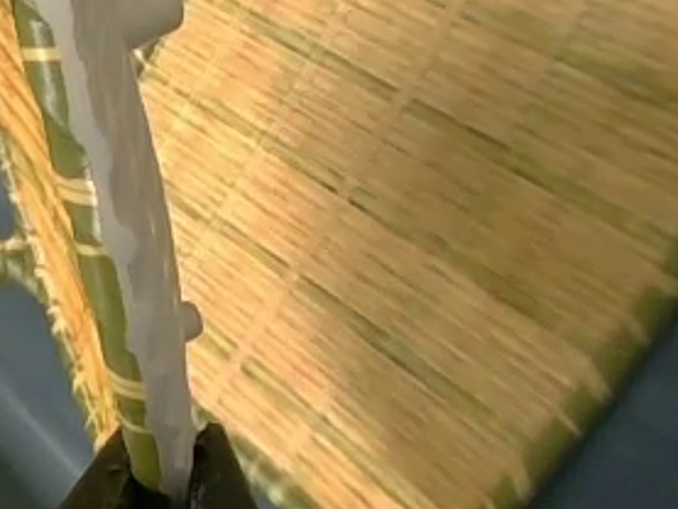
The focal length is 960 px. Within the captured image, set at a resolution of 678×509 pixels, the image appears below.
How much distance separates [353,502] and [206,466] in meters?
0.19

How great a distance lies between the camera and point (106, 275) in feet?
0.35

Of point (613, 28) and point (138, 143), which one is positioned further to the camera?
point (613, 28)

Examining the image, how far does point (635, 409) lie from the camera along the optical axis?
0.28m

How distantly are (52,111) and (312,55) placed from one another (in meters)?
0.23

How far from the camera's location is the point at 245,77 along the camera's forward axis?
33.6 centimetres

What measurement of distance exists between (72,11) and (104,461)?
0.06m

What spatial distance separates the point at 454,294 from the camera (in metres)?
0.29

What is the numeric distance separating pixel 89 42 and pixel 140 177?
0.054 feet

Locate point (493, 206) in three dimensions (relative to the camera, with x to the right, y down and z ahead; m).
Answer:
(0.045, -0.014, 0.294)

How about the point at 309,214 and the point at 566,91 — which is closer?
the point at 566,91

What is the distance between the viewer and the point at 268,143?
13.03 inches

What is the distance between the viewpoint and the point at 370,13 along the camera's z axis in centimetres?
31.3

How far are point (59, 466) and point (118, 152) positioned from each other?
291 mm

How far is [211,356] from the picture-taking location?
33.2 cm

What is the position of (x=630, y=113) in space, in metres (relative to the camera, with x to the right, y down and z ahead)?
(0.079, -0.038, 0.278)

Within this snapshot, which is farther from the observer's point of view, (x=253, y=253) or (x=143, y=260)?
(x=253, y=253)

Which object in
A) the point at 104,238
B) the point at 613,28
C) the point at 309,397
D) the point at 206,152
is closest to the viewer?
the point at 104,238

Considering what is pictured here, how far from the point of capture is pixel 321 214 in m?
0.32

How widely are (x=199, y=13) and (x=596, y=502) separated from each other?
21.2 centimetres

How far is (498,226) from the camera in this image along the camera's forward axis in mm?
293

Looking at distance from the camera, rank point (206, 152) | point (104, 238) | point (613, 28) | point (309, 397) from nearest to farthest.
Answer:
1. point (104, 238)
2. point (613, 28)
3. point (309, 397)
4. point (206, 152)

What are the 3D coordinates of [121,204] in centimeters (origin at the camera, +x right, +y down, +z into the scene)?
(-2.4, -0.6, 10.5)
